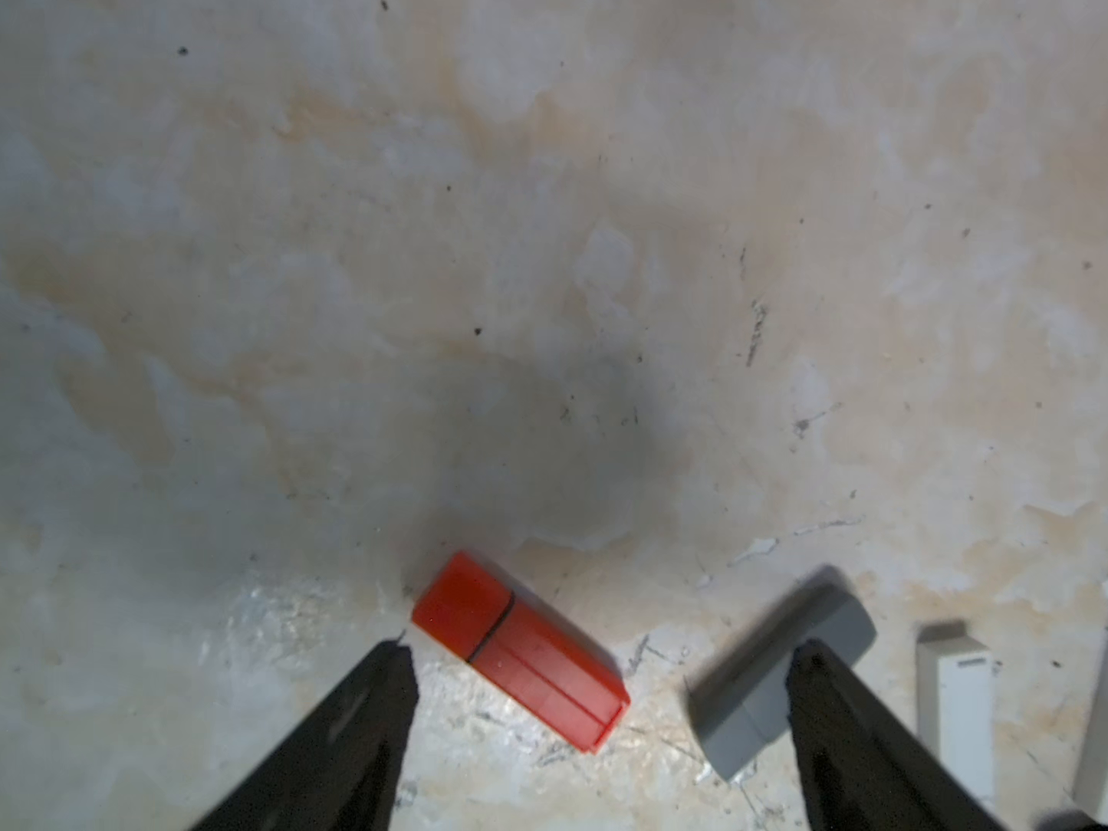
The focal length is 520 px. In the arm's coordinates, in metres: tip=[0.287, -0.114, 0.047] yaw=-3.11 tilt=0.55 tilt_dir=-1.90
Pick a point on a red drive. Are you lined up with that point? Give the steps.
Red drive: pixel (472, 612)
Going straight down, the gripper lands at: (584, 591)
Error right in the image ≈ -0.026 m
Error up in the image ≈ 0.000 m
Image right, in the arm's axes = (cos(yaw), sin(yaw)) = (cos(-3.11), sin(-3.11)) = (-1.000, -0.032)
Image up, in the arm's axes = (-sin(yaw), cos(yaw)) = (0.032, -1.000)
Move = error right × image right + error up × image up = -0.026 × (-1.000, -0.032) + 0.000 × (0.032, -1.000) = (0.026, 0.001) m
Goal = tip + move = (0.287, -0.114) + (0.026, 0.001) = (0.313, -0.113) m
Distance to move = √(0.026² + 0.001²) = 0.026 m
Lined up (within 0.02 m)? 0.026 ≥ 0.02, so no
